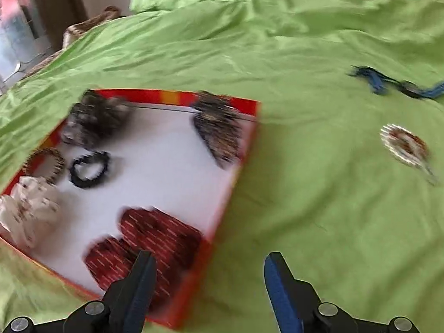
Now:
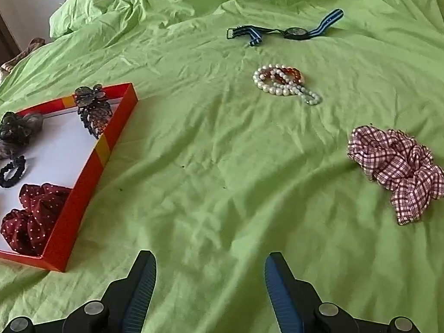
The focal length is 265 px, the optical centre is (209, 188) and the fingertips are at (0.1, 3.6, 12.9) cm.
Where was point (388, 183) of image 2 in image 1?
out of view
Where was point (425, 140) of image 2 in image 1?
out of view
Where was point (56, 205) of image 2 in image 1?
[181, 252]
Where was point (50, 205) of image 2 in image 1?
[172, 250]
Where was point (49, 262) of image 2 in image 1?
[160, 317]
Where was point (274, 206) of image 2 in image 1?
[409, 296]
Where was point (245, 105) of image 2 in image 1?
[378, 168]
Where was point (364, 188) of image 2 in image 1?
out of view
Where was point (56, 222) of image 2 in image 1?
[184, 277]
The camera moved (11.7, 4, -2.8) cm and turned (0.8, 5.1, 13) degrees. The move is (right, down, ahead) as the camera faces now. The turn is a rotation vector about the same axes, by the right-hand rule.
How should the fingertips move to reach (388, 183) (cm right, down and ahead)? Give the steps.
Same point in image 1: out of view, so can't triangulate
Estimated depth ≈ 18.1 cm
Right of the camera ≈ 14.6 cm
Down from the camera ≈ -0.4 cm
From the fingertips = (right, down, depth) − fingertips = (14.6, -0.4, 18.1) − (0.1, 3.6, 12.9) = (14.5, -4.0, 5.2) cm
Would the fingertips close on that exact spot? no
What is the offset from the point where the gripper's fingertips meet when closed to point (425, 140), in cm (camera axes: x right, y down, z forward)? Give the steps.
Same point in image 1: out of view, so can't triangulate
Estimated depth ≈ 20.4 cm
Right of the camera ≈ 22.4 cm
Down from the camera ≈ -4.9 cm
From the fingertips = (right, down, depth) − fingertips = (22.4, -4.9, 20.4) − (0.1, 3.6, 12.9) = (22.3, -8.5, 7.5) cm
Would the fingertips close on that exact spot? no
